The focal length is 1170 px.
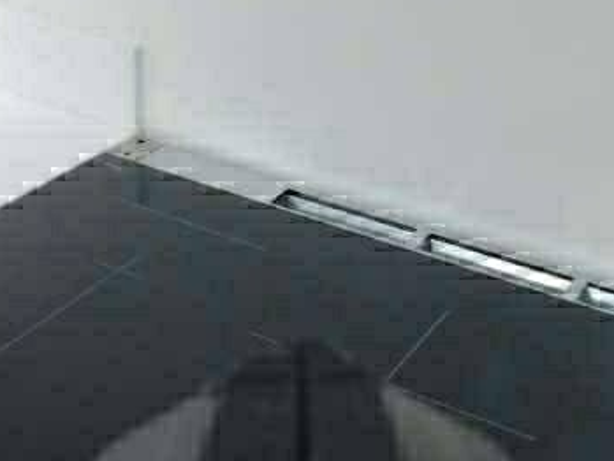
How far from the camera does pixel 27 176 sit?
1026 millimetres

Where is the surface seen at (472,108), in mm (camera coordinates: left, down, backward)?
(-132, -98, -950)

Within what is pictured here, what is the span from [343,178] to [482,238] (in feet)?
0.435

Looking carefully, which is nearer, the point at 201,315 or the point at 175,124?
the point at 201,315

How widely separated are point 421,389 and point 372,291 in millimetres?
129

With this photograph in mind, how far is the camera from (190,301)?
866 millimetres

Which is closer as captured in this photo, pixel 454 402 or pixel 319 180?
pixel 454 402

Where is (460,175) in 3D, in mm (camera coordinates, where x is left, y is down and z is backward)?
(-127, -46, -977)

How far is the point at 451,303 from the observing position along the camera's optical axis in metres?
0.895

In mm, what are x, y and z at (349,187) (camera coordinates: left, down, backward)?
(-37, -37, -1028)

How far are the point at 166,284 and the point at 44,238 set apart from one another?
0.116 metres

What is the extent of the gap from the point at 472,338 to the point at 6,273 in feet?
1.149

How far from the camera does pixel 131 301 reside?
2.819 feet

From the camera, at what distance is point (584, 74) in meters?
0.898

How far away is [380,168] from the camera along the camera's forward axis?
1007 millimetres

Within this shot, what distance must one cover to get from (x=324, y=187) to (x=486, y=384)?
295 mm

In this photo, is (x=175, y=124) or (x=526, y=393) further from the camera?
(x=175, y=124)

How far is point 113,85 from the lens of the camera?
1093mm

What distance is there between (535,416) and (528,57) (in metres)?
0.291

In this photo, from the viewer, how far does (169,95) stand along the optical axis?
107.4 cm

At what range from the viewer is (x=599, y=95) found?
899mm
